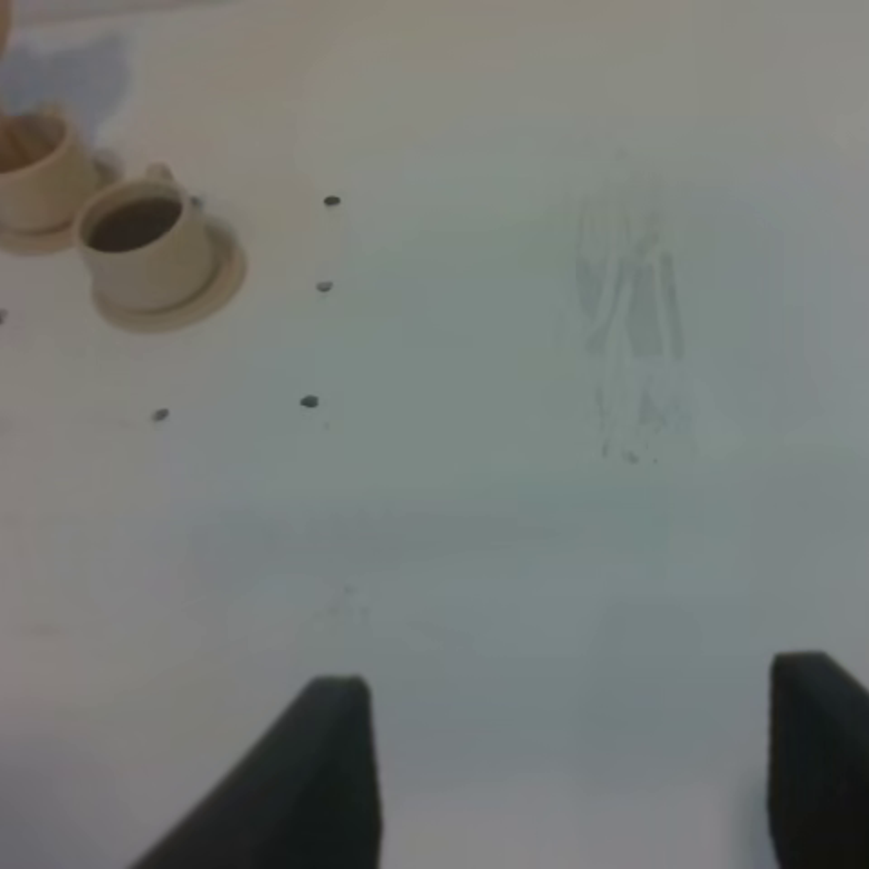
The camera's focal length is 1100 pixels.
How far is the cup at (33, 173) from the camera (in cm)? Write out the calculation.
True size ≈ 6.9 cm
Opposite edges: (13, 119), (61, 248)
Size in the image = √((61 − 13)² + (248 − 119)²) = 138 px
Distance from the camera = focal length × true size ÷ size in the image = 1100 × 6.9 ÷ 138 = 55.0 cm
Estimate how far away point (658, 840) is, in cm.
35.7
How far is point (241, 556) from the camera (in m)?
0.444
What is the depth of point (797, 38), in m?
0.627
